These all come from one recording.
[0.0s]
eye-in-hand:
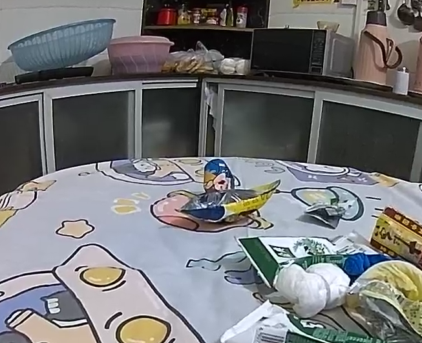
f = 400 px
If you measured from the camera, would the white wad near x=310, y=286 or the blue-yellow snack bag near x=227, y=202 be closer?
the white wad

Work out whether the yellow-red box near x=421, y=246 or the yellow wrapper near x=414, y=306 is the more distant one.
the yellow-red box

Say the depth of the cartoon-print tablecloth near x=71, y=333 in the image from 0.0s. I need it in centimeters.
~29.5 centimeters

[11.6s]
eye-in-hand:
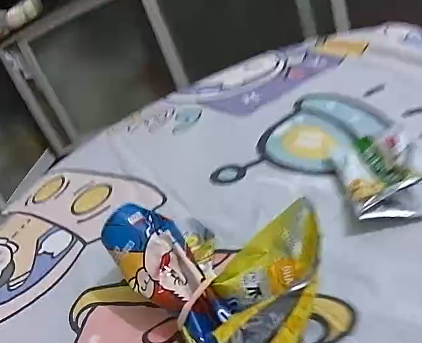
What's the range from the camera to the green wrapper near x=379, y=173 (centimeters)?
~27.6 centimeters

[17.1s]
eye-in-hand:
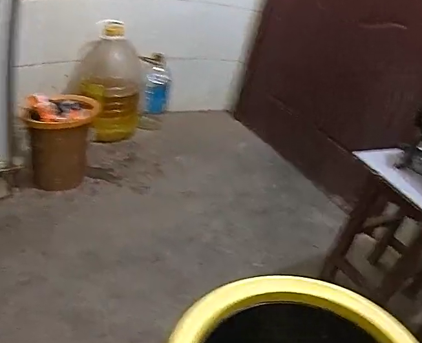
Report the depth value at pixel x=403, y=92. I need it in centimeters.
~129.7 centimeters

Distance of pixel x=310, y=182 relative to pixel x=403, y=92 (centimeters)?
~59.7 centimeters

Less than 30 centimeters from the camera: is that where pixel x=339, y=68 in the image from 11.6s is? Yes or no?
no

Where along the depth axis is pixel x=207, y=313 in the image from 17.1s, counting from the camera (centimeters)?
~35.0 centimeters

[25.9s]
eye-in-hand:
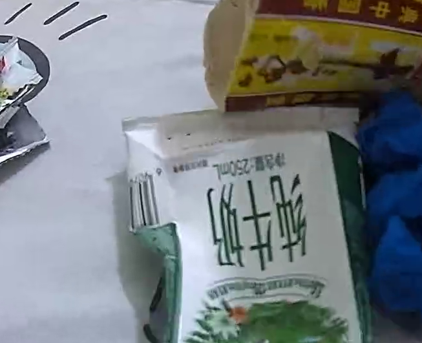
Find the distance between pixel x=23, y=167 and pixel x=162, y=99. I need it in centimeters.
~7.5 centimeters

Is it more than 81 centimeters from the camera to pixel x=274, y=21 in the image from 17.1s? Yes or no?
yes

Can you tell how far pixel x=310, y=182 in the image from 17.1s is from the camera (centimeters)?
~171.0 centimeters

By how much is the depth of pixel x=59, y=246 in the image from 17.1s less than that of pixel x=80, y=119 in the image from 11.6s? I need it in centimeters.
55.7 centimeters

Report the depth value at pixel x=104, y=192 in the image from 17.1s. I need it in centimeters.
~135.7 centimeters

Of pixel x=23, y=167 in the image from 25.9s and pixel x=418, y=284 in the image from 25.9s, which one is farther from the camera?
pixel x=23, y=167 in the image from 25.9s

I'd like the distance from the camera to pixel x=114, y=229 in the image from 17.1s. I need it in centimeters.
~119.0 centimeters

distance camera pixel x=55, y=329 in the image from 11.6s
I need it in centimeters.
~27.2 centimeters

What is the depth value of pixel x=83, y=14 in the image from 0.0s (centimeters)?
~215.4 centimeters

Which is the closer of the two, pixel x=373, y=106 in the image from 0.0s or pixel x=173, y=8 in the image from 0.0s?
pixel x=373, y=106 in the image from 0.0s

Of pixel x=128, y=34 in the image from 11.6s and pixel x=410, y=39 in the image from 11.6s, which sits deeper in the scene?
pixel x=128, y=34 in the image from 11.6s

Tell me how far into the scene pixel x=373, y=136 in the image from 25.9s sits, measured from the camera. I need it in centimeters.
~12.6 centimeters

